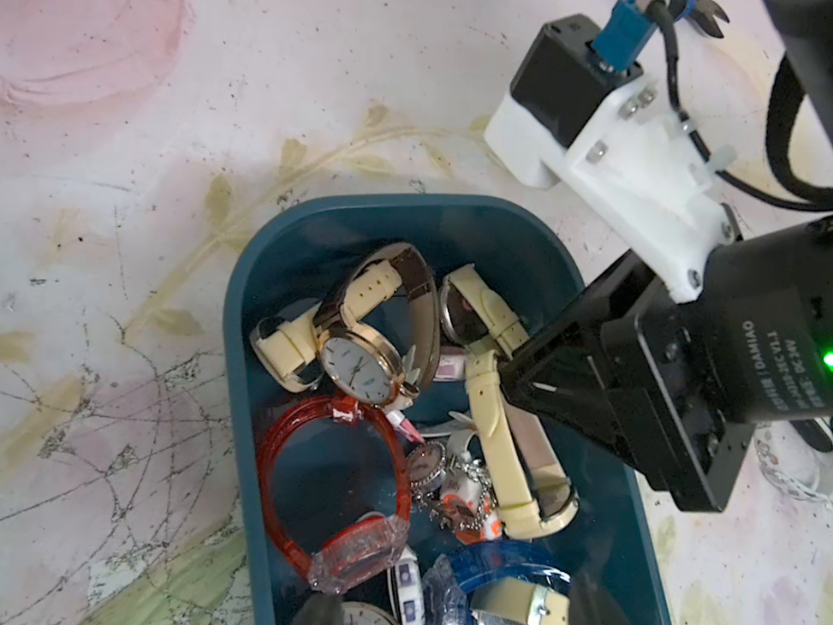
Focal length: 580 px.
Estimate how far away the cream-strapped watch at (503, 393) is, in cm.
26.0
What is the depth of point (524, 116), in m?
0.191
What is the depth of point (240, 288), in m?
0.205
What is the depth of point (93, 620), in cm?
21.4
